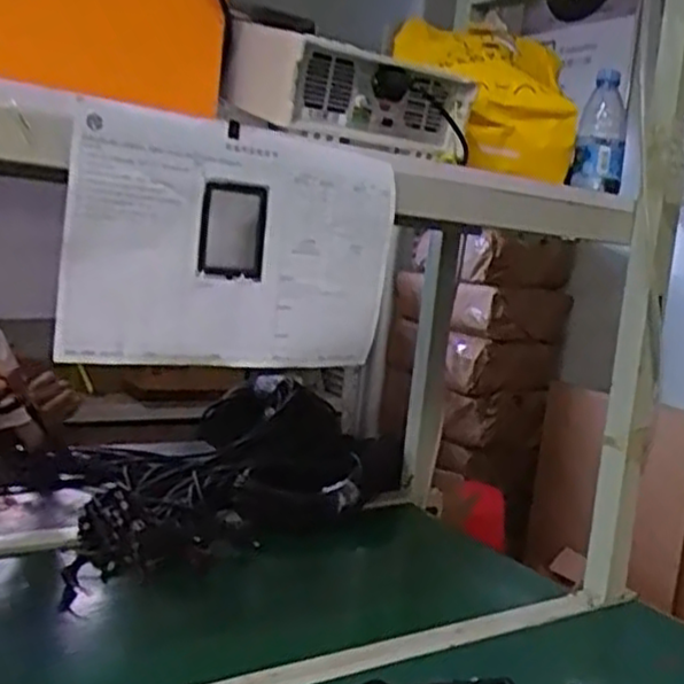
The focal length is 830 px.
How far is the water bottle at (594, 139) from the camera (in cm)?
102.4
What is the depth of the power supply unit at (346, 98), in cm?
85.2
